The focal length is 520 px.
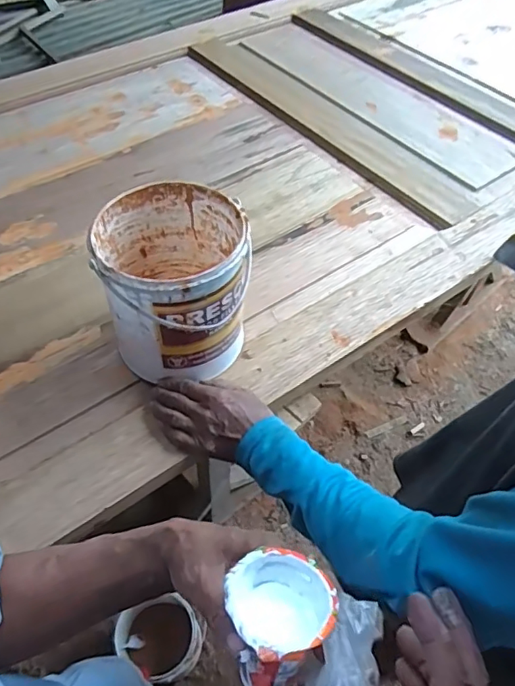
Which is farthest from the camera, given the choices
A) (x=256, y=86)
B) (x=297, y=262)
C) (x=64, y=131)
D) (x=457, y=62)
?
(x=457, y=62)

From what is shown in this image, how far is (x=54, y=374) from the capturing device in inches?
27.16

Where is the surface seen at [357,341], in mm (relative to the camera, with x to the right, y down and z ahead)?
(138, -1, 747)

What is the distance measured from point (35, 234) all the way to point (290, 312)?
17.36 inches

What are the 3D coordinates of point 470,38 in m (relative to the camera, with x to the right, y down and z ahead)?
(0.528, -0.768, 1.381)

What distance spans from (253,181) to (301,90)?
0.331 meters

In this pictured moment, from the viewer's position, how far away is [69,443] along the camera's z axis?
63.0cm

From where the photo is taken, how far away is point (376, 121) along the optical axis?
43.38 inches

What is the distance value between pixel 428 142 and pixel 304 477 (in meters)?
0.817

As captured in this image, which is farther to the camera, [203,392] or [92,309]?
[92,309]

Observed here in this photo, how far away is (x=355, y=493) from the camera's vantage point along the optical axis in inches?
20.11

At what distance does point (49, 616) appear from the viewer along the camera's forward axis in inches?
16.01

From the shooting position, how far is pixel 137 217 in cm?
66.0

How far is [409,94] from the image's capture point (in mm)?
1210

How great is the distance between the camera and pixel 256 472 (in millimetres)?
589

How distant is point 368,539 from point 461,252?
567mm

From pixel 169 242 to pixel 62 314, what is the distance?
19.7 cm

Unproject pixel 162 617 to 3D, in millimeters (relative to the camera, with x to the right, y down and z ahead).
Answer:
(-246, 697, 1270)

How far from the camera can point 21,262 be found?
2.641ft

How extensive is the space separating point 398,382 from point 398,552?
1365mm

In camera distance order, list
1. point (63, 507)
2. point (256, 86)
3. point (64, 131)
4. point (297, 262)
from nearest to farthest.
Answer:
point (63, 507) → point (297, 262) → point (64, 131) → point (256, 86)

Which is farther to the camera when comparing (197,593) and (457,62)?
(457,62)

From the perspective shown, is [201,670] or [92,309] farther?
[201,670]
